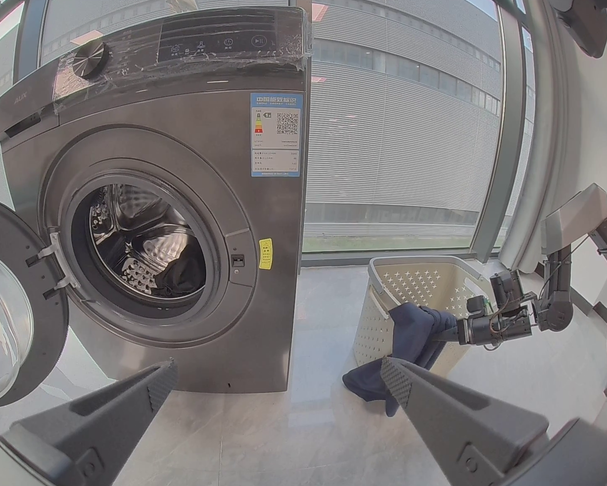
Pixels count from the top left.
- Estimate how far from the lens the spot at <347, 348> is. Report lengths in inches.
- 29.0 inches
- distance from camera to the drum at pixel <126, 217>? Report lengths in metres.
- 0.546 metres
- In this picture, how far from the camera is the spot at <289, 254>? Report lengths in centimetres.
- 34.8 centimetres
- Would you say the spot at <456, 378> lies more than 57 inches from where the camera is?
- no
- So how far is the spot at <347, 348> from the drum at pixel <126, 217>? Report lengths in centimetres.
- 87.9 centimetres
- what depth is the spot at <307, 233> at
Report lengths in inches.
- 48.6 inches
